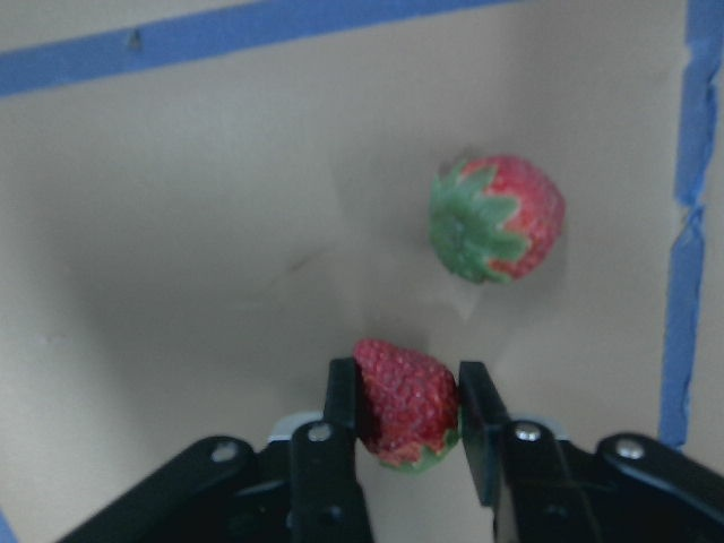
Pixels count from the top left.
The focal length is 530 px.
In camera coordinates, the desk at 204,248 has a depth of 14.7 centimetres.
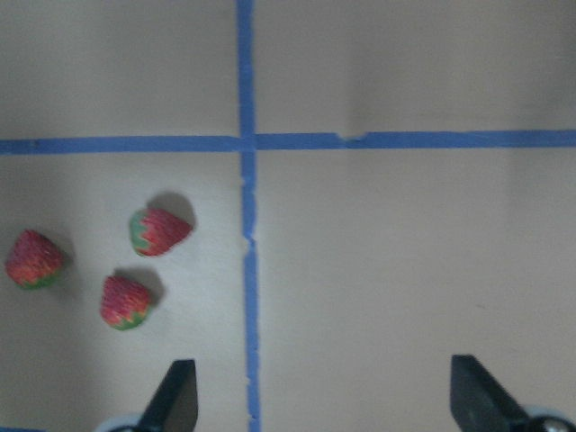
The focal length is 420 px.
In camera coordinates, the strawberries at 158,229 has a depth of 24.9 centimetres.
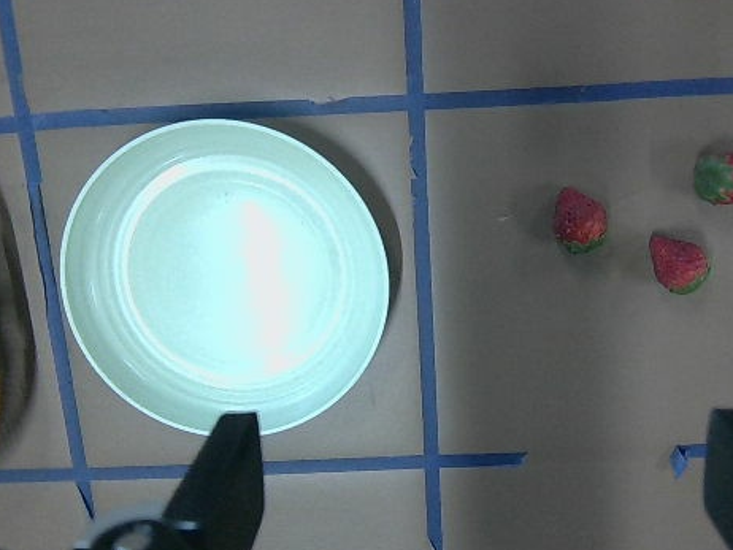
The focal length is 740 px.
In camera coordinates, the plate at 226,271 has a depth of 46.9 centimetres.
